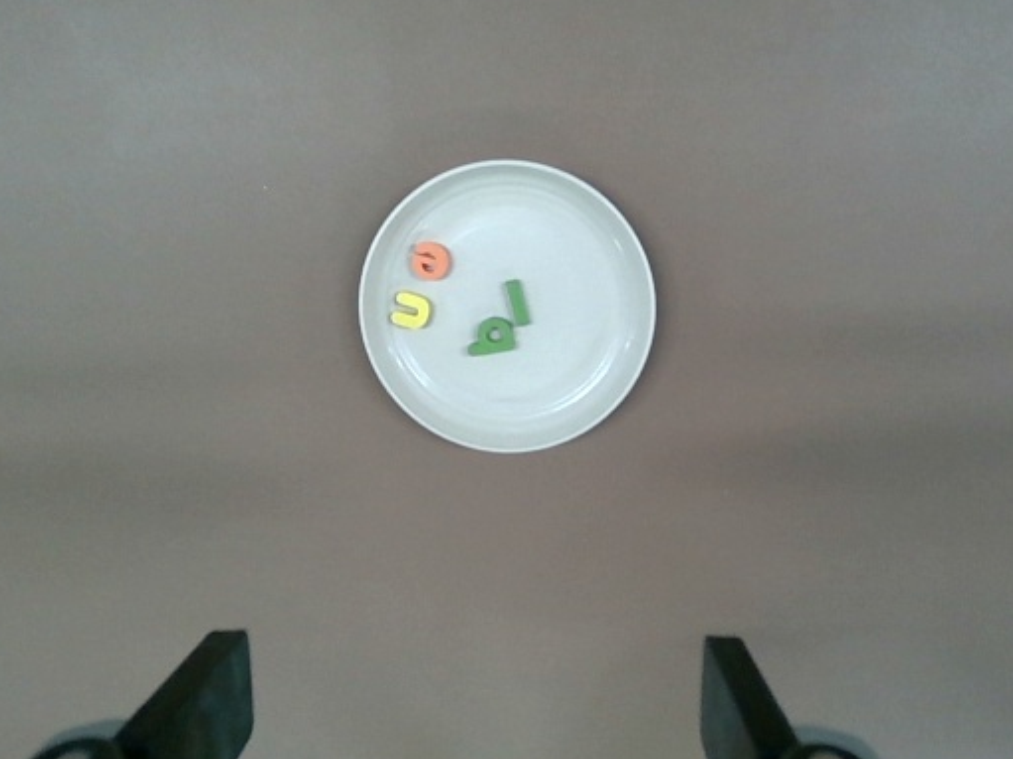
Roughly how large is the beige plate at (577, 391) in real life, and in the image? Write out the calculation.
Real size ≈ 20.0 cm
Opposite edges: (359, 307), (657, 307)
Size in pixels = 657 - 359 = 298 px
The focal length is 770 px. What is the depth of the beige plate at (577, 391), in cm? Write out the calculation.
Depth = focal length × real size / size in pixels = 770 × 20.0 / 298 = 51.7 cm
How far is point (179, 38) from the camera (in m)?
0.499
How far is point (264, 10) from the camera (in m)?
0.493
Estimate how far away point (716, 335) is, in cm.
53.8
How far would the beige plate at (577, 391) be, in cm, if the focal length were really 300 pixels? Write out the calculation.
Depth = focal length × real size / size in pixels = 300 × 20.0 / 298 = 20.1 cm
